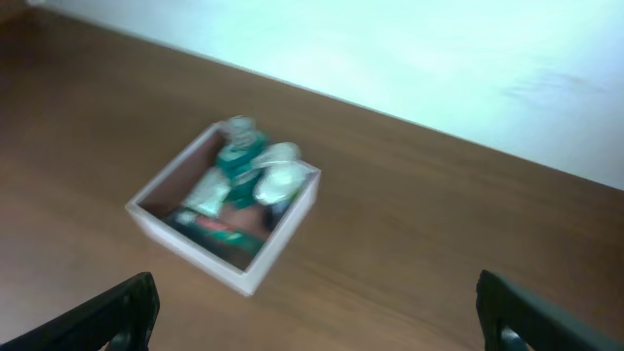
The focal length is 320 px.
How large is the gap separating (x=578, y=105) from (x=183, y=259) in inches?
28.10

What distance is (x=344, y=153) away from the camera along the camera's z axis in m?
0.633

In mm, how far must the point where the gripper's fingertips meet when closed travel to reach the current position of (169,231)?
373

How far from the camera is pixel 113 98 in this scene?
671mm

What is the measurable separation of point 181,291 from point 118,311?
16.69 inches

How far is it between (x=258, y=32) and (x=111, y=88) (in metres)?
0.346

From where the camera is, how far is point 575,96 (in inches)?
21.30

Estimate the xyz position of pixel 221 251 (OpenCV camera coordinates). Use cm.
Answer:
(-13.6, 12.0, 49.3)

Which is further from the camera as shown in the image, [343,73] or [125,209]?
[343,73]

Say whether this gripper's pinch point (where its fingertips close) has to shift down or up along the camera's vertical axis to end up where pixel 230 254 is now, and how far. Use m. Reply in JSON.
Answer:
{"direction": "down", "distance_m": 0.090}

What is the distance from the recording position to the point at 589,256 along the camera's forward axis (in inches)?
21.27

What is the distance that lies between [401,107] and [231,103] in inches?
14.56

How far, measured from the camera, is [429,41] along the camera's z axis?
56.2 centimetres

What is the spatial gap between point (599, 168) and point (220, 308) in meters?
0.751

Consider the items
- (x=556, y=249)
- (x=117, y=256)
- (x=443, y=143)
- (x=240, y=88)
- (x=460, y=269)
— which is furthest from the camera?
(x=240, y=88)

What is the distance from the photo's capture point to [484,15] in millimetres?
499

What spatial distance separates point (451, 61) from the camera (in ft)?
1.888

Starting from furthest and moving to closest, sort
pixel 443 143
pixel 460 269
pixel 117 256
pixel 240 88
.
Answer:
pixel 240 88 → pixel 443 143 → pixel 460 269 → pixel 117 256

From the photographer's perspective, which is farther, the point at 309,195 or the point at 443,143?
the point at 443,143

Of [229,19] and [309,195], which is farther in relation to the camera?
[229,19]

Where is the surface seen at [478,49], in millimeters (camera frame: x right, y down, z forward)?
(292, -216, 542)

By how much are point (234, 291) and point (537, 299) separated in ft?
1.452

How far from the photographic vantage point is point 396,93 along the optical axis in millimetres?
665

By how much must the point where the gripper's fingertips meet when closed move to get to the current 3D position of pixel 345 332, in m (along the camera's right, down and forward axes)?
(0.051, 0.187, 0.345)

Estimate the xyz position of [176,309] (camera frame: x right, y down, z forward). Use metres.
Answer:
(-0.185, 0.189, 0.439)

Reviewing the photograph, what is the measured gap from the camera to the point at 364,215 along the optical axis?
0.552 meters

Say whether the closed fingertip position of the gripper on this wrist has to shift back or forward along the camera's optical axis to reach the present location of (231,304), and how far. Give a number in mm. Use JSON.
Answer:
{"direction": "forward", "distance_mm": 354}
